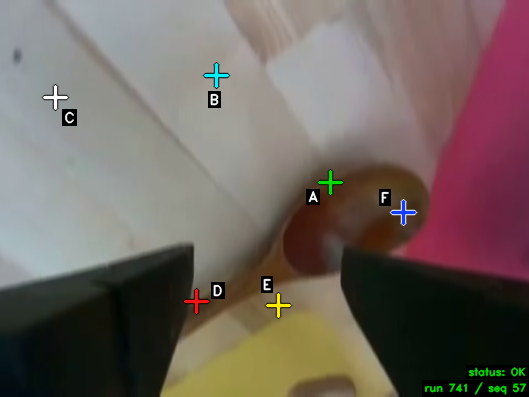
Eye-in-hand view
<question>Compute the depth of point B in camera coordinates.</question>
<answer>around 13.4cm</answer>
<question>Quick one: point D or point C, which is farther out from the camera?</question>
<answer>point D</answer>
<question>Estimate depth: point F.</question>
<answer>around 15.9cm</answer>
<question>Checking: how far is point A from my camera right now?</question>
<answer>around 15.9cm</answer>
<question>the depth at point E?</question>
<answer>around 20.0cm</answer>
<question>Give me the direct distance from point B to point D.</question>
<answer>around 11.1cm</answer>
